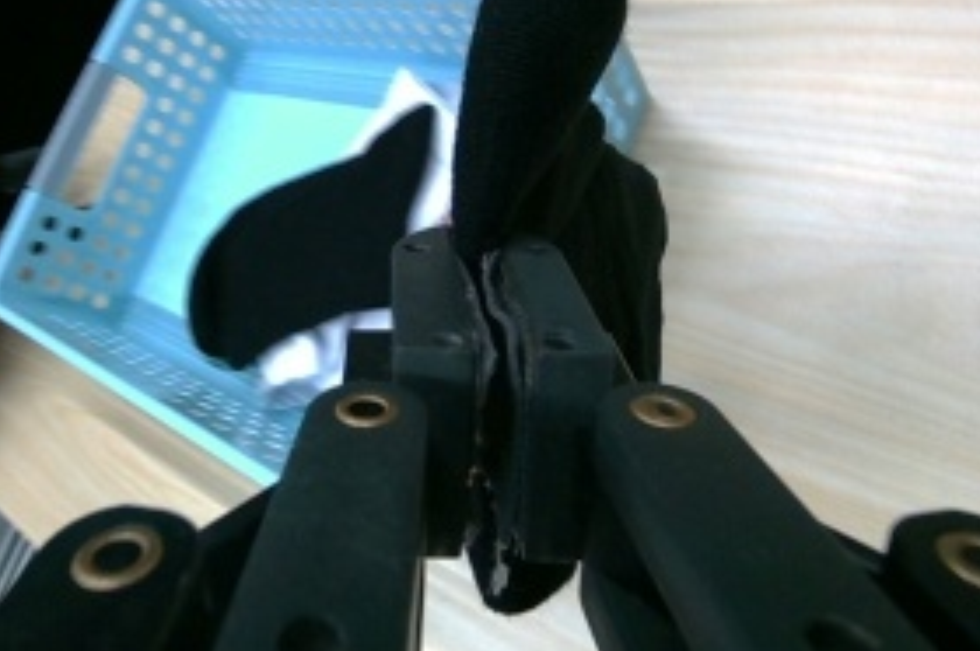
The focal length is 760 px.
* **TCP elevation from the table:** 19.3 centimeters
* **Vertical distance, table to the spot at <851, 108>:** 0.0 centimeters
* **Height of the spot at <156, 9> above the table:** 6.9 centimeters
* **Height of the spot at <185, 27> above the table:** 4.9 centimeters
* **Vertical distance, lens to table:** 28.7 centimeters
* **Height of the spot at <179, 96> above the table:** 3.3 centimeters
